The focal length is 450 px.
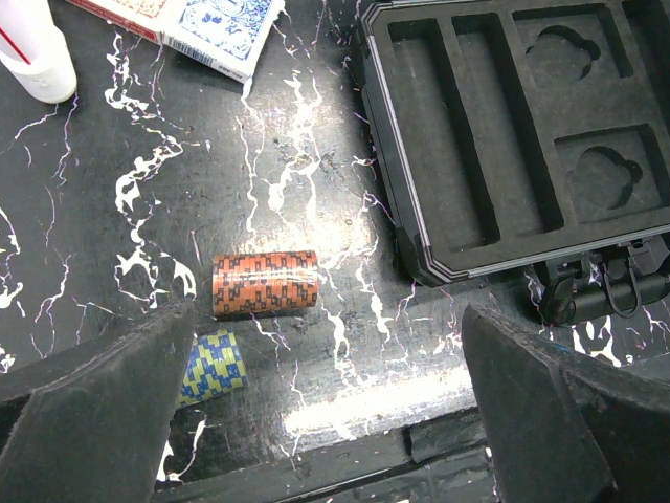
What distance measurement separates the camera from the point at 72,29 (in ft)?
1.092

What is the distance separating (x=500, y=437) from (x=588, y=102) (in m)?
0.319

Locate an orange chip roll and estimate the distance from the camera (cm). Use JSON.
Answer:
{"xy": [267, 284], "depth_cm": 29.0}

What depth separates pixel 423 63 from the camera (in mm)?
348

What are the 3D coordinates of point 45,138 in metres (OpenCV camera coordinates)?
(-0.205, -0.079, 0.316)

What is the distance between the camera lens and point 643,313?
38.4 cm

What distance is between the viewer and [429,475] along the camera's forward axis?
0.331 metres

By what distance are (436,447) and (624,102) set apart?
304 millimetres

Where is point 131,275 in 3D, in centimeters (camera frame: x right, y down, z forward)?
(-14.1, 1.6, 31.2)

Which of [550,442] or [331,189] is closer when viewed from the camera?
[550,442]

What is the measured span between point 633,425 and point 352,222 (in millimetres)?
289

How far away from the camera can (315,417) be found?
0.319m

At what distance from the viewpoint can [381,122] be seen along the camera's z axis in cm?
32.9

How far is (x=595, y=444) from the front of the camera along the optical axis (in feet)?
0.244

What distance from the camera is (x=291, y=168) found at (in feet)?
1.138

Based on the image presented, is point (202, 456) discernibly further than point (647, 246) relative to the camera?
No

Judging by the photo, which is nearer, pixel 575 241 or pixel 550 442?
pixel 550 442

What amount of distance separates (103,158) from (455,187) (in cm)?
25.6
